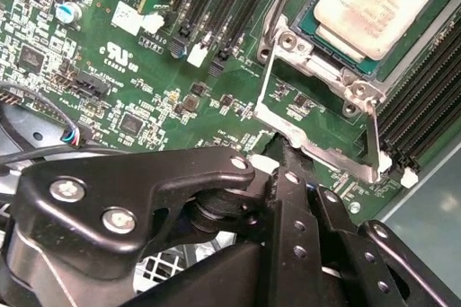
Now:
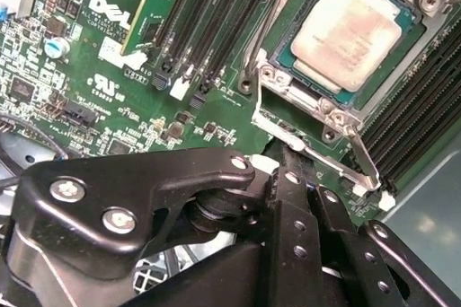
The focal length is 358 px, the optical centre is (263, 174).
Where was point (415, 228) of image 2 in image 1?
[437, 206]
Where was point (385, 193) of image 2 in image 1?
[407, 169]
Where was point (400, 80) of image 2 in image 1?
[425, 49]
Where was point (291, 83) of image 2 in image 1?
[312, 52]
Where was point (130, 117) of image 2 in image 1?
[144, 89]
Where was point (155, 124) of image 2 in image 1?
[169, 96]
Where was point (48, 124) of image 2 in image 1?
[58, 96]
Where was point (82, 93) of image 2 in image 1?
[93, 63]
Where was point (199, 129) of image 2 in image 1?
[215, 102]
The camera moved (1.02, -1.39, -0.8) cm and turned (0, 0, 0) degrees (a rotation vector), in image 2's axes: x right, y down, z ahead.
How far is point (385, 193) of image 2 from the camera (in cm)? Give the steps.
In image 1: (407, 169)
Lens distortion: small
Without the rotation = (407, 169) rotated by (0, 0, 0) degrees = (407, 169)
Disparity in y = 169 - 193 = -24 px
Pixels from centre = 169 - 174 = -5 px
Depth = (focal length · move down - pixels from centre · move ahead) / disparity = (358 · (-1.39) - (-5) · (-0.8)) / (-24) = (-497.62 - 4) / (-24) = -501.62 / (-24) = 20.9 cm
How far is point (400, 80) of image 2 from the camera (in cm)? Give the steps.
In image 1: (425, 49)
Lens distortion: small
Without the rotation = (425, 49) rotated by (0, 0, 0) degrees = (425, 49)
Disparity in y = 49 - 80 = -31 px
Pixels from centre = 49 - 174 = -125 px
Depth = (focal length · move down - pixels from centre · move ahead) / disparity = (358 · (-1.39) - (-125) · (-0.8)) / (-31) = (-497.62 - 100) / (-31) = -597.62 / (-31) = 19.3 cm
